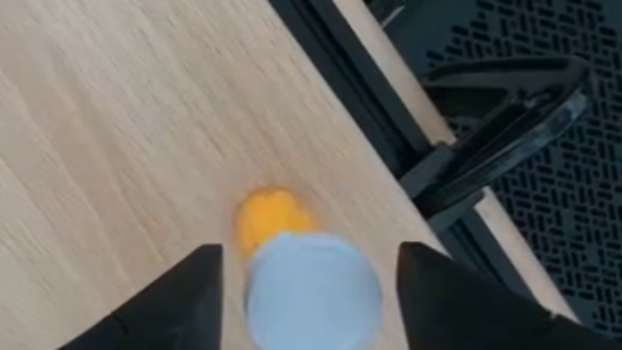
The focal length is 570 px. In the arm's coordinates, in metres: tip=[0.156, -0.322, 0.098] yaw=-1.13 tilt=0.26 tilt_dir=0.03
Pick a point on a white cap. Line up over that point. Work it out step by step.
White cap: at (312, 300)
Where the gripper would land: (310, 263)
Gap right in the picture ~ 0.001 m
Gap up in the picture ~ -0.006 m
Picture right, in the arm's axes = (cos(yaw), sin(yaw)) = (cos(-1.13), sin(-1.13)) = (0.427, -0.904)
Picture up, in the arm's axes = (-sin(yaw), cos(yaw)) = (0.904, 0.427)
Move = gap right * picture right + gap up * picture up = 0.001 * (0.427, -0.904) + (-0.006) * (0.904, 0.427) = (-0.005, -0.003) m
Target = tip + move = (0.156, -0.322) + (-0.005, -0.003) = (0.151, -0.325) m
Length of the move = sqrt((-0.005)**2 + (-0.003)**2) = 0.006 m
Already lined up (within 0.02 m)? 0.006 < 0.02, so yes
